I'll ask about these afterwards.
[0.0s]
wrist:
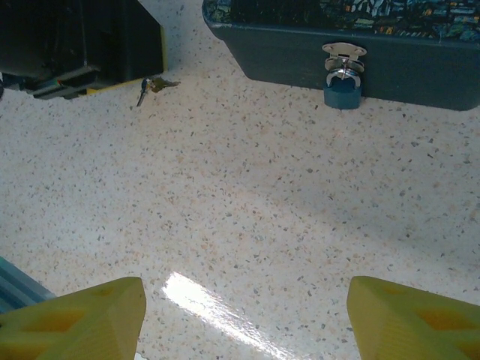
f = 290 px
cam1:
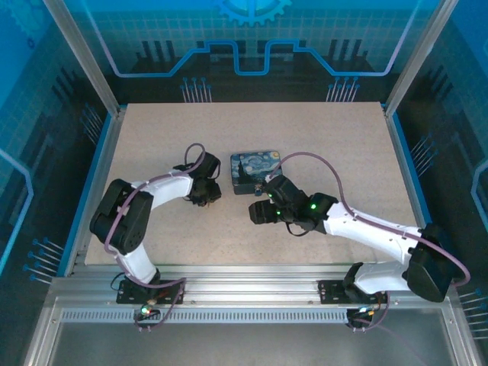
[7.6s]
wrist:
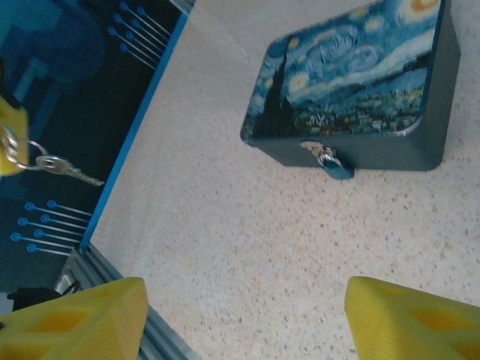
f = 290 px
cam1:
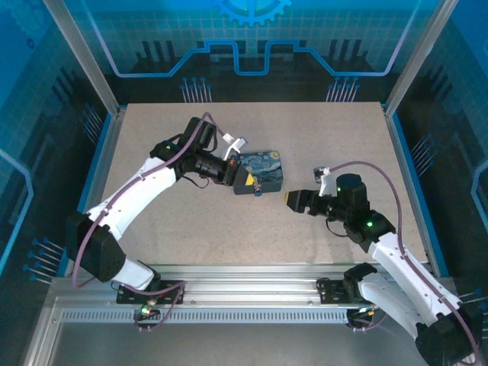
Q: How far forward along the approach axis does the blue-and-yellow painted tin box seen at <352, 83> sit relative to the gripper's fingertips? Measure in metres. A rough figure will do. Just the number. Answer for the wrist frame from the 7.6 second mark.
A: 0.18
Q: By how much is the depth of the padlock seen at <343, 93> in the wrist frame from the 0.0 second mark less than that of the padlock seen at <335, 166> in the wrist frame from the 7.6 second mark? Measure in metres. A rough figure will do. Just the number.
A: 0.09
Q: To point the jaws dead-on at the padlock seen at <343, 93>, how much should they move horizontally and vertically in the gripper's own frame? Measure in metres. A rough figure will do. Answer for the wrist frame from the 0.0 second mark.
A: right: 0.06 / up: 0.04
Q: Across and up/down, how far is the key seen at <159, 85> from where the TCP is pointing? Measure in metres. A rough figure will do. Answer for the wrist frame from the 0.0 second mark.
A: left: 0.08 / up: 0.03
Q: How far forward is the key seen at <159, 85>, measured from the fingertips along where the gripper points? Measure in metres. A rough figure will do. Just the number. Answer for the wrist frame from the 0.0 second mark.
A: 0.21
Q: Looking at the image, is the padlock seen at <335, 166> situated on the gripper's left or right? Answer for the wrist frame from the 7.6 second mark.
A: right
